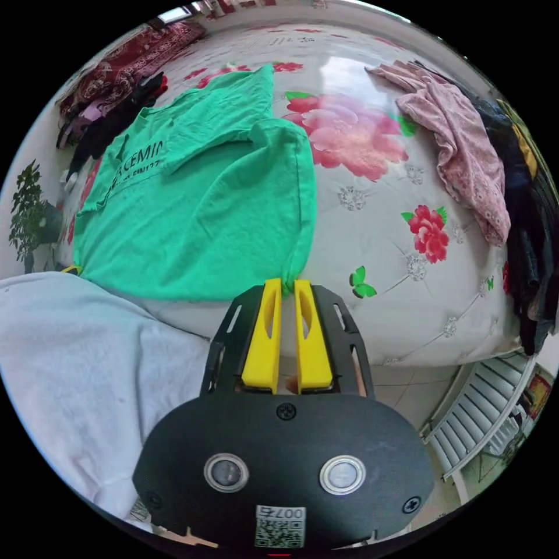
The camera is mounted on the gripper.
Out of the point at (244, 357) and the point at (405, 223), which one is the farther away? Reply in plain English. It would be the point at (405, 223).
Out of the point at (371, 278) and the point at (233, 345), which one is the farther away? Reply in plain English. It would be the point at (371, 278).
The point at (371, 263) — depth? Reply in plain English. Approximately 6.6 inches.
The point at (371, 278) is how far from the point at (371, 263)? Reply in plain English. My estimate is 0.7 inches.
